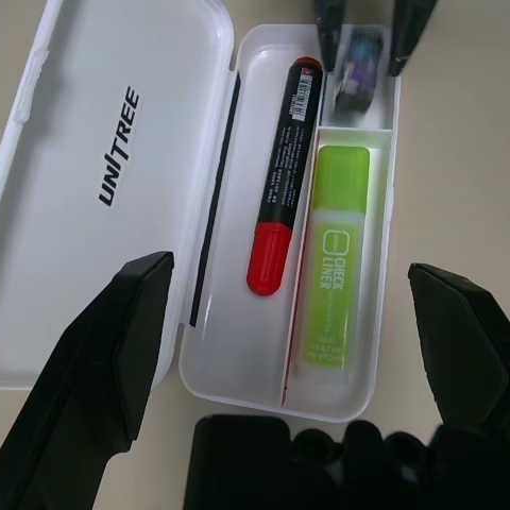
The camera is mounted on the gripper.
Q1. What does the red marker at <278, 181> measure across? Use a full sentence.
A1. The span of the red marker at <278, 181> from edge to edge is 1.7 centimetres.

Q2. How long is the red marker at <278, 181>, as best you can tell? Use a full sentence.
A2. Tip to tip, the red marker at <278, 181> measures about 12.5 centimetres.

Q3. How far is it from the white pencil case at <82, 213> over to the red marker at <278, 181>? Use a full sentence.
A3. The real-world distance between the white pencil case at <82, 213> and the red marker at <278, 181> is approximately 8.9 centimetres.

